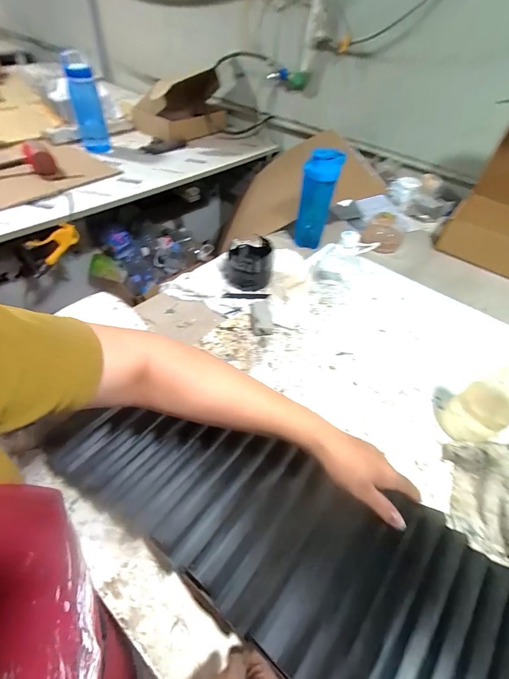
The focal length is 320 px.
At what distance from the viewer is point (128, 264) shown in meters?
1.422

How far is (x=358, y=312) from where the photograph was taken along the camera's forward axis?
702 mm

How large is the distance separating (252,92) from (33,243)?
1.260m

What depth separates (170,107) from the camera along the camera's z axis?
1780 mm

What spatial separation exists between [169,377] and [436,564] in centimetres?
33.9

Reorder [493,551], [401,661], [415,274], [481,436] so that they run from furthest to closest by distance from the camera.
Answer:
[415,274], [481,436], [493,551], [401,661]

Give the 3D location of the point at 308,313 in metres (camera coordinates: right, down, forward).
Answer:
(0.115, -0.055, 0.682)

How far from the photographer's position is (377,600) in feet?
1.036

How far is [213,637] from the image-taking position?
13.07 inches

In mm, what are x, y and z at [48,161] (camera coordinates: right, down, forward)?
(-699, -605, 1086)

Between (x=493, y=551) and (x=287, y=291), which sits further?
(x=287, y=291)

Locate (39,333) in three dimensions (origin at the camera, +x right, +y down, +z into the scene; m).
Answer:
(-0.148, -0.004, 0.221)

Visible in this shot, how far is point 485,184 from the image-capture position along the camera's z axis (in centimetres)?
92.3

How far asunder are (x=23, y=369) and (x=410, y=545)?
39.8 cm

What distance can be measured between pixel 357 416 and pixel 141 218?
53.35 inches

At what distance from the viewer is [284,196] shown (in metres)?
1.078

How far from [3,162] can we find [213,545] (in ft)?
4.895

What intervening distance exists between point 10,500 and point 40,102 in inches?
90.95

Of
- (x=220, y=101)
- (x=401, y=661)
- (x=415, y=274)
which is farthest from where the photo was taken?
(x=220, y=101)

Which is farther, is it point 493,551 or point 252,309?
point 252,309

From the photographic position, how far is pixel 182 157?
4.423ft

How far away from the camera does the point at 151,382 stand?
11.69 inches

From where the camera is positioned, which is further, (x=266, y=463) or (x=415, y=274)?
(x=415, y=274)
